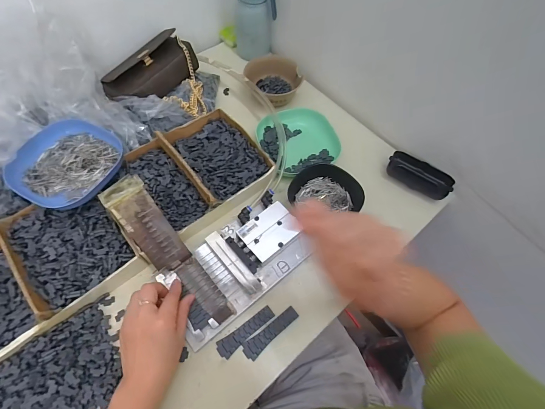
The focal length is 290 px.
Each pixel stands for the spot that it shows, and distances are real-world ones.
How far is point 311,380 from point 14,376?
1.384ft

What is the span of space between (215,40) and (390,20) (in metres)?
0.38

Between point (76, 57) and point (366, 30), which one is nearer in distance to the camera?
point (76, 57)

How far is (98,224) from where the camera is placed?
1.398 feet

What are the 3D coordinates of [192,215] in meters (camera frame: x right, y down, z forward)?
(-0.122, 0.017, 0.447)

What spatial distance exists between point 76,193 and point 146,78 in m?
0.24

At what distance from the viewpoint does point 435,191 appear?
501mm

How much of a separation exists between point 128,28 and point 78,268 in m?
0.44

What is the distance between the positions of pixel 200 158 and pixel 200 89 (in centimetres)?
15.5

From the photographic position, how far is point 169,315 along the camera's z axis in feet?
1.12

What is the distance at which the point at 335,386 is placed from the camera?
0.50 metres

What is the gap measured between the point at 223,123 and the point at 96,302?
13.50 inches

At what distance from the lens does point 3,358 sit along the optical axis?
344 millimetres

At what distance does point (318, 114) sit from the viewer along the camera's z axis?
1.795 ft

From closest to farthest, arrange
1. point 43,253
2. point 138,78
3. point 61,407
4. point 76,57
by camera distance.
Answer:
point 61,407 < point 43,253 < point 76,57 < point 138,78

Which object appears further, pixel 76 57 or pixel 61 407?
pixel 76 57

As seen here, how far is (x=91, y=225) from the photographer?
42.2 cm

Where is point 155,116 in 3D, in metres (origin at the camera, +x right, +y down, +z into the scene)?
(-0.208, -0.155, 0.520)

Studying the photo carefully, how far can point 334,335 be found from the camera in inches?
21.60

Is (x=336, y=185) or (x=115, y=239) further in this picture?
(x=336, y=185)

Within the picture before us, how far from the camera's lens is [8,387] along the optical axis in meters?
0.34

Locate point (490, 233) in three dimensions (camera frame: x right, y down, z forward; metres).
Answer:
(0.305, 0.040, 0.411)

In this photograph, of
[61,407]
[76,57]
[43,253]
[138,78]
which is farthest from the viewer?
[138,78]
